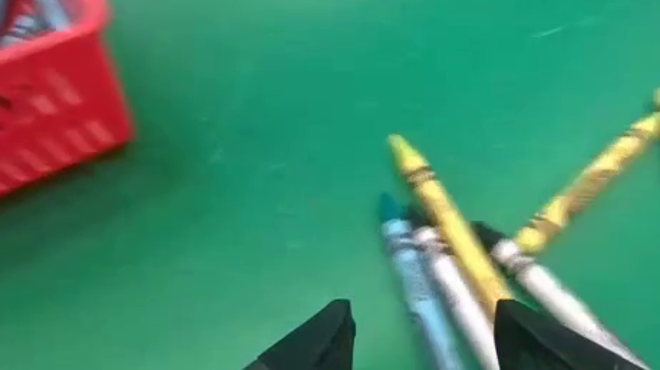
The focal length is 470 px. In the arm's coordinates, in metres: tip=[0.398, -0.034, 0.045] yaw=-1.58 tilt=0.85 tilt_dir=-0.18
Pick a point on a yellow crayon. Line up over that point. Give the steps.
Yellow crayon: pixel (557, 214)
Spot straight below the gripper: (386, 367)
Offset right in the picture ≈ 0.061 m
Offset up in the picture ≈ 0.056 m
Picture right, in the arm's axes = (cos(yaw), sin(yaw)) = (cos(-1.58), sin(-1.58)) = (-0.009, -1.000)
Picture up, in the arm's axes = (-sin(yaw), cos(yaw)) = (1.000, -0.009)
Move = offset right · picture right + offset up · picture up = 0.061 · (-0.009, -1.000) + 0.056 · (1.000, -0.009) = (0.055, -0.062) m
Target = tip + move = (0.398, -0.034) + (0.055, -0.062) = (0.453, -0.096) m
Distance to move = √(0.055² + (-0.062)²) = 0.083 m
Lined up before the move (within 0.02 m)? 0.083 ≥ 0.02, so no
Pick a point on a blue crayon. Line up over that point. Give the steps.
Blue crayon: pixel (426, 310)
Spot straight below the gripper: (386, 367)
Offset right in the picture ≈ 0.013 m
Offset up in the picture ≈ 0.019 m
Picture right, in the arm's axes = (cos(yaw), sin(yaw)) = (cos(-1.58), sin(-1.58)) = (-0.009, -1.000)
Picture up, in the arm's axes = (-sin(yaw), cos(yaw)) = (1.000, -0.009)
Move = offset right · picture right + offset up · picture up = 0.013 · (-0.009, -1.000) + 0.019 · (1.000, -0.009) = (0.019, -0.013) m
Target = tip + move = (0.398, -0.034) + (0.019, -0.013) = (0.417, -0.047) m
Distance to move = √(0.019² + (-0.013)²) = 0.023 m
Lined up before the move (within 0.02 m)? 0.023 ≥ 0.02, so no
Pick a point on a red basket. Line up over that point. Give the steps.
Red basket: pixel (40, 85)
Spot straight below the gripper: (386, 367)
Offset right in the picture ≈ -0.105 m
Offset up in the picture ≈ 0.062 m
Picture right, in the arm's axes = (cos(yaw), sin(yaw)) = (cos(-1.58), sin(-1.58)) = (-0.009, -1.000)
Picture up, in the arm's axes = (-sin(yaw), cos(yaw)) = (1.000, -0.009)
Move = offset right · picture right + offset up · picture up = -0.105 · (-0.009, -1.000) + 0.062 · (1.000, -0.009) = (0.063, 0.104) m
Target = tip + move = (0.398, -0.034) + (0.063, 0.104) = (0.461, 0.070) m
Distance to move = √(0.063² + 0.104²) = 0.122 m
Lined up before the move (within 0.02 m)? 0.122 ≥ 0.02, so no
